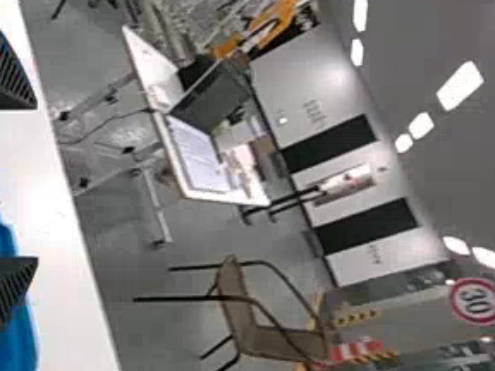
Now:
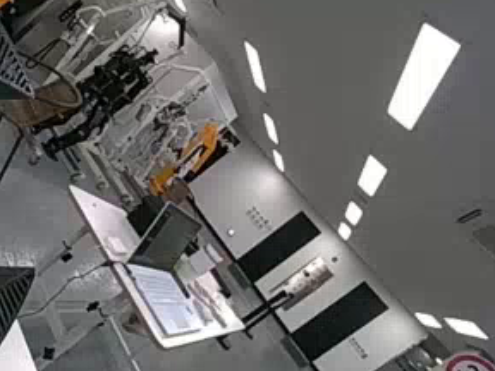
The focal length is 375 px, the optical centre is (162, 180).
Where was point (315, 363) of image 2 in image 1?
[329, 257]
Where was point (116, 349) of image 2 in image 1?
[145, 197]
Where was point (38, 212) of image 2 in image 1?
[91, 58]
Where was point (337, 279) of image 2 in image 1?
[378, 188]
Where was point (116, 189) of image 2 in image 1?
[173, 51]
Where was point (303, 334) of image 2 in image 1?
[326, 230]
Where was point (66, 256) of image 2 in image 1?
[110, 99]
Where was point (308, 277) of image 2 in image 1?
[348, 181]
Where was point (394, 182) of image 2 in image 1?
[484, 98]
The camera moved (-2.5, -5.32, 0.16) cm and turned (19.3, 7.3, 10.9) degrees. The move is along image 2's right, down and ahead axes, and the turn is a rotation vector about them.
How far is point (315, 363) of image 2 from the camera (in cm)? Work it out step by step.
In image 1: (329, 257)
Lens distortion: small
With the camera's turn undone = (329, 257) rotated by (-19.3, -7.3, -10.9) degrees = (315, 362)
Disparity in y = 362 - 363 = -1 px, too small to triangulate
Depth by eye: about 792.7 cm
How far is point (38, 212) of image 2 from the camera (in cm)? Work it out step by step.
In image 1: (91, 58)
Lens distortion: small
With the camera's turn undone = (91, 58) rotated by (-19.3, -7.3, -10.9) degrees = (34, 206)
Disparity in y = 206 - 212 = -6 px, too small to triangulate
Depth by eye: about 261.1 cm
